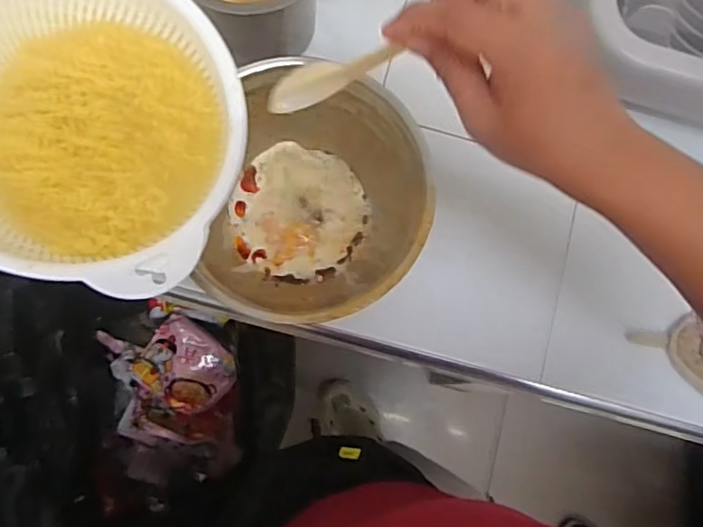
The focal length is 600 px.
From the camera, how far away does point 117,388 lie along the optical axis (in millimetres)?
1056

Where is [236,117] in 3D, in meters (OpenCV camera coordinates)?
(-0.070, -0.089, 0.367)

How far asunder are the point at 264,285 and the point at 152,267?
0.166m

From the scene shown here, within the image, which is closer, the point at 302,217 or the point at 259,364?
the point at 302,217

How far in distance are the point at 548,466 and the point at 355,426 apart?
0.450m

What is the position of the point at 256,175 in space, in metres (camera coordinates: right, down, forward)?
(-0.082, -0.076, 0.521)

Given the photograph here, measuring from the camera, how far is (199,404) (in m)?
1.028

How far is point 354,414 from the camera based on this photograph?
4.192ft

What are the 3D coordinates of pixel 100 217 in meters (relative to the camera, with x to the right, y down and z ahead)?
(-0.150, -0.028, 0.360)

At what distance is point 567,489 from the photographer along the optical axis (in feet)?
4.379

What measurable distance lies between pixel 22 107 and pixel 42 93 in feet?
0.048

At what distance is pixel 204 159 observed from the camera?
375 millimetres

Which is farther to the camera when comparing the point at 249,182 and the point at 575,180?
the point at 249,182

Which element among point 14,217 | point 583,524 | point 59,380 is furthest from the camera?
point 583,524

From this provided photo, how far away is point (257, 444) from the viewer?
0.837 meters

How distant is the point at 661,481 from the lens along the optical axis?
4.142 ft

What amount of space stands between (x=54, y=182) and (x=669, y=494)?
4.407 ft

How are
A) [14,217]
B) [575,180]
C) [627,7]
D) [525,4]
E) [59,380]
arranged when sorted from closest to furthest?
[525,4], [575,180], [14,217], [627,7], [59,380]

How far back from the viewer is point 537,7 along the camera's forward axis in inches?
9.98

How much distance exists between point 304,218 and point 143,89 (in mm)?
182

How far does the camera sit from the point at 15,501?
2.600 ft

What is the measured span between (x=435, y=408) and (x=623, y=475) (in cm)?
41.9

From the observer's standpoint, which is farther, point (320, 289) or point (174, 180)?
point (320, 289)
